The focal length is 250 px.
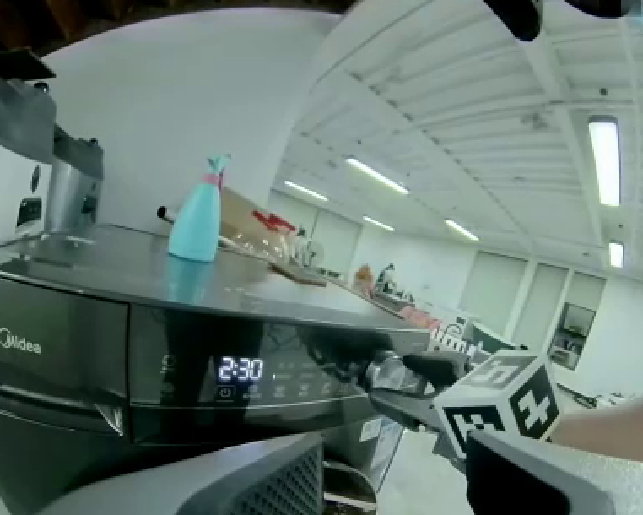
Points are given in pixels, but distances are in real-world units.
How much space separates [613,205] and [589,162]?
0.488 m

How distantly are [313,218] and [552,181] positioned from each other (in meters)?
5.640

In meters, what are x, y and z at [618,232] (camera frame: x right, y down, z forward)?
(4.176, -0.626, 2.091)

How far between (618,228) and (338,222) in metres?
5.922

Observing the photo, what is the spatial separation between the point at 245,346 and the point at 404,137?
3.420 metres

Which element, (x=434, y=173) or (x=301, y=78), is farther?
(x=434, y=173)

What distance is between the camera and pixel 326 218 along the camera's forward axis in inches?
268.93

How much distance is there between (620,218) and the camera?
73.52 inches

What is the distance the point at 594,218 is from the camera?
6.603 feet

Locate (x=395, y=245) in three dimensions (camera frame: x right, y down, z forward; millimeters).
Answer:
(1805, -326, 6104)

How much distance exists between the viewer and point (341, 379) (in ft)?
0.935

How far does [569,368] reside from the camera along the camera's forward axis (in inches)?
118.39

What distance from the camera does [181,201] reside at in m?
1.536

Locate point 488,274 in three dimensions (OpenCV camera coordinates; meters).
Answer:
(3.604, 0.271, 4.700)

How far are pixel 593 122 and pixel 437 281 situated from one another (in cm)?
464.3

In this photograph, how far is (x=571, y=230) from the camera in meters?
2.932

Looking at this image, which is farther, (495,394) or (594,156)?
(594,156)

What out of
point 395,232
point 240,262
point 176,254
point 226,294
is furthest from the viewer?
point 395,232

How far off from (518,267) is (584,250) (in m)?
1.431

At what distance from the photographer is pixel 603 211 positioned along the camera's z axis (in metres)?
2.035

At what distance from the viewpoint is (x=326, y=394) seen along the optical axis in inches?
10.84

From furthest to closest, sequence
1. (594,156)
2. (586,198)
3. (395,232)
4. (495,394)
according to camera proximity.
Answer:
(395,232), (586,198), (594,156), (495,394)
